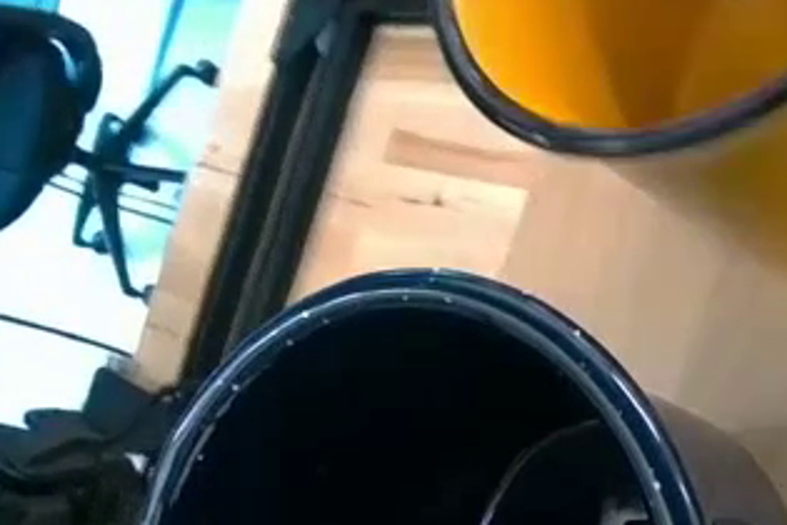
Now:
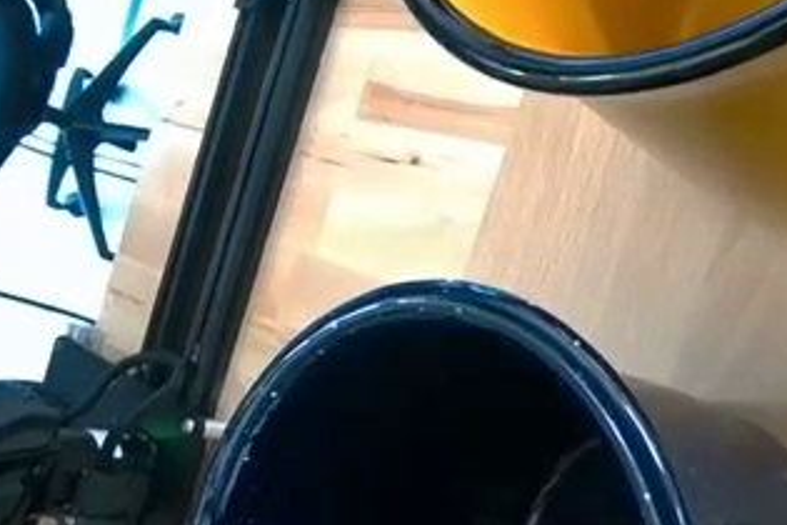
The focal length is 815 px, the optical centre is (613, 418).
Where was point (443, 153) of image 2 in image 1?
[466, 195]
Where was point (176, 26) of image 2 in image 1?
[204, 73]
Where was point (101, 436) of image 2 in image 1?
[138, 460]
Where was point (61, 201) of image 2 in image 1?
[86, 239]
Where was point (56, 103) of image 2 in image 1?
[85, 146]
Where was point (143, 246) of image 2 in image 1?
[179, 282]
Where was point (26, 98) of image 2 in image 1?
[57, 141]
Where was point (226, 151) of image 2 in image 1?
[259, 193]
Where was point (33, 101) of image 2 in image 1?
[64, 144]
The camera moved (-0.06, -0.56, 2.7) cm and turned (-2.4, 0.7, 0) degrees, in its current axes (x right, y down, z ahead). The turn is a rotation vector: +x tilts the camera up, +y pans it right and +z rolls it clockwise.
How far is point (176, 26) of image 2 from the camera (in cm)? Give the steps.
Match in image 1: (204, 73)
Lens distortion: small
Without the rotation = (204, 73) rotated by (2.4, -0.7, 0) degrees = (184, 30)
Shift in x = 184 - 176 = 8 px, too small to triangulate
Estimated depth ~ 220.3 cm
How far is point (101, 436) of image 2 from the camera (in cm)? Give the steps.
Match in image 1: (138, 460)
Lens distortion: small
Without the rotation = (138, 460) rotated by (2.4, -0.7, 0) degrees = (125, 426)
Shift in x = 125 - 101 = 24 px
Pixels from centre = 125 - 613 = -488 px
Depth = (focal length * move right - pixels from centre * move ahead) / shift = (815 * (-0.06) - (-488) * 2.7) / 24 = (-48.9 - (-1317.6)) / 24 = 1268.7 / 24 = 52.9 cm
